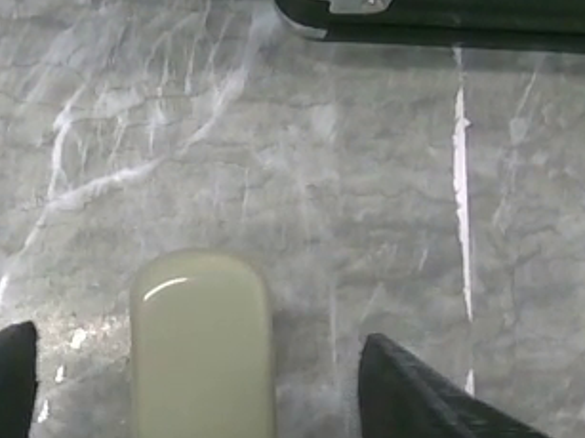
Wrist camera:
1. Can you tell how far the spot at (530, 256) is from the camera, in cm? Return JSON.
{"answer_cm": 20.5}
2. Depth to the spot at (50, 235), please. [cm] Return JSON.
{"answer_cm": 19.0}
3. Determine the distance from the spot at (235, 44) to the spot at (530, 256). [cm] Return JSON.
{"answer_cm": 9.9}
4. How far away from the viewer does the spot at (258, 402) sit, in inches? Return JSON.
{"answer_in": 5.5}
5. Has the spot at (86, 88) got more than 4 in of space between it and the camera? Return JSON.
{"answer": true}
